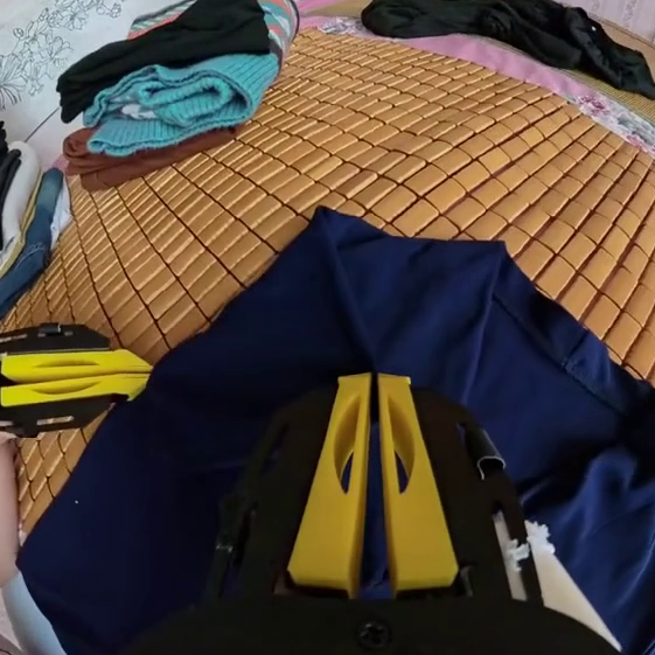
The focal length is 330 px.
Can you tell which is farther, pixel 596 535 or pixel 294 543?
pixel 596 535

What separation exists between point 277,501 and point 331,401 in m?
0.038

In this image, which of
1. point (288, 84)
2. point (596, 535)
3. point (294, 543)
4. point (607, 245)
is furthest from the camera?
point (288, 84)

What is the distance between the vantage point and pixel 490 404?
18.8cm

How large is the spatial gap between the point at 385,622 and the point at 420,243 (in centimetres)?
23.2

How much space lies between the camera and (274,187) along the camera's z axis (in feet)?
1.055

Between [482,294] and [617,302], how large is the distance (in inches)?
4.99

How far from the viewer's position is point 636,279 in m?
0.204

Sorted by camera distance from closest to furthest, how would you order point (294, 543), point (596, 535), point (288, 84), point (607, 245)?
point (294, 543)
point (596, 535)
point (607, 245)
point (288, 84)

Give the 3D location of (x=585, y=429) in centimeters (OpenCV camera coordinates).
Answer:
(17.1, 6.3, 16.7)

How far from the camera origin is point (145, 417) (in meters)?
0.227

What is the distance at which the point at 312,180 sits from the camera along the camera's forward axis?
31.4 cm

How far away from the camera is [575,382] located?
18.0cm

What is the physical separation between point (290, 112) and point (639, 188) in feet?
1.446

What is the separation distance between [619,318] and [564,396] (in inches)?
3.71

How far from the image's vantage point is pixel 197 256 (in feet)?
1.011

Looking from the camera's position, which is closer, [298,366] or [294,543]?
[294,543]

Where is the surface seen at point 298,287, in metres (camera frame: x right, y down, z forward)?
(-0.022, -0.029, 0.243)

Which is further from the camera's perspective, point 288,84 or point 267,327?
point 288,84

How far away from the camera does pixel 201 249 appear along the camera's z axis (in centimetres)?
30.9

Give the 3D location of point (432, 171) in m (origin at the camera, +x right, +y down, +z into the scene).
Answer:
(0.094, -0.150, 0.283)

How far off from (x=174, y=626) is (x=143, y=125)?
46.1 centimetres

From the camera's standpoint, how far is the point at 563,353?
185 mm
